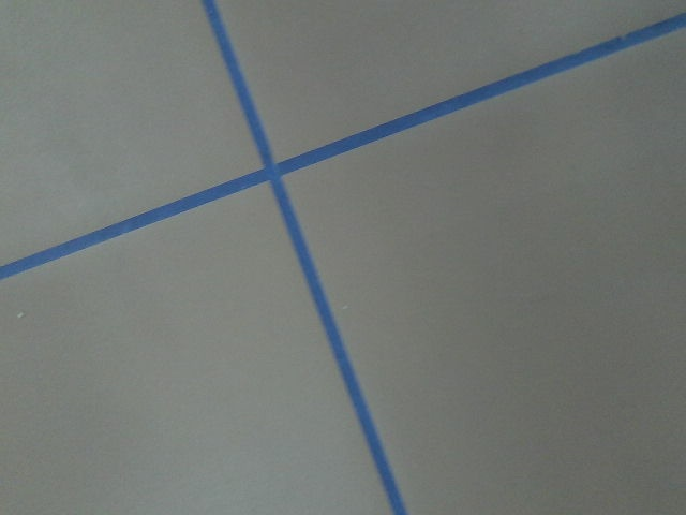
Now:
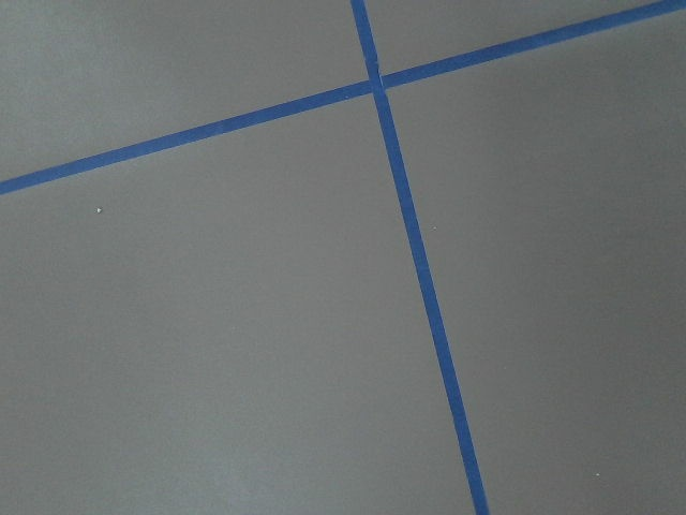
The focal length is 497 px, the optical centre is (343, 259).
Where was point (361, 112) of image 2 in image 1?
[260, 199]
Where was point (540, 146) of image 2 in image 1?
[437, 219]
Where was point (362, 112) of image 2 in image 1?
[261, 199]
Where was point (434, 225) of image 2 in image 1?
[341, 305]
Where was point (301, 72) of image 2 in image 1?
[199, 166]
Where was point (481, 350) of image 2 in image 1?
[399, 426]
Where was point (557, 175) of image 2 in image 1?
[457, 246]
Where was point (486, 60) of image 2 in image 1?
[375, 139]
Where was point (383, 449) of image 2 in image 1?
out of view
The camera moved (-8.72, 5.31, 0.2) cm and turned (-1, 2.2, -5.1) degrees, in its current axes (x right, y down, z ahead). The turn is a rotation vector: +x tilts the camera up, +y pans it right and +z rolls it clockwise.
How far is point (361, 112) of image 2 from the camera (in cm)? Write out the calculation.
In image 1: (260, 199)
Lens distortion: small
Without the rotation = (260, 199) rotated by (1, -2.2, 5.1) degrees = (246, 182)
Parallax in x = 246 - 361 = -115 px
Pixels from centre = 246 - 343 = -97 px
Depth = (focal length × move right - pixels from centre × move ahead) / parallax = (497 × (-8.72) - (-97) × 0.2) / (-115) = (-4333.84 - (-19.4)) / (-115) = -4314.44 / (-115) = 37.5 cm
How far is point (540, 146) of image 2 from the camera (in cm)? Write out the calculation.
In image 1: (437, 219)
Lens distortion: small
Without the rotation = (437, 219) rotated by (1, -2.2, 5.1) degrees = (421, 218)
Parallax in x = 421 - 540 = -119 px
Pixels from centre = 421 - 343 = 78 px
Depth = (focal length × move right - pixels from centre × move ahead) / parallax = (497 × (-8.72) - 78 × 0.2) / (-119) = (-4333.84 - 15.6) / (-119) = -4349.44 / (-119) = 36.5 cm
